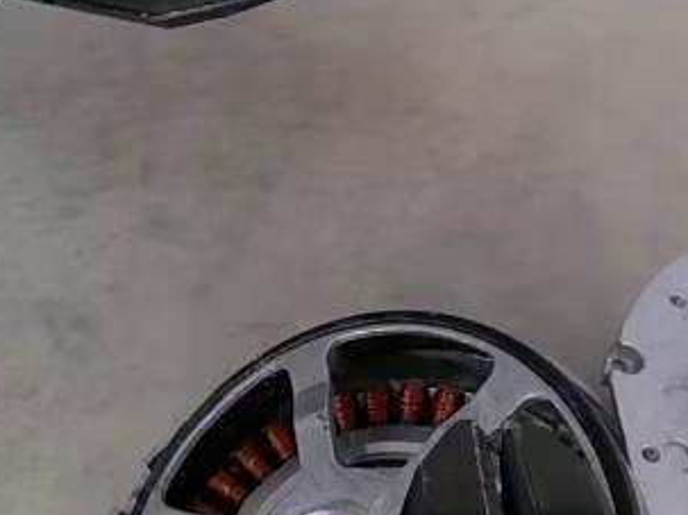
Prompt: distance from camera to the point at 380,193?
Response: The estimated depth of the point at 380,193 from the camera is 20.8 cm.

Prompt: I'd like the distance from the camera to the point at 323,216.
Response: Seen from the camera, the point at 323,216 lies at a depth of 20.8 cm.

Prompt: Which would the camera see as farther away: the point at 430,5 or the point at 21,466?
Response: Seen from the camera, of the point at 430,5 and the point at 21,466 the further one is the point at 430,5.

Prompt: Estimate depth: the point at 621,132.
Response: Seen from the camera, the point at 621,132 lies at a depth of 20.7 cm.

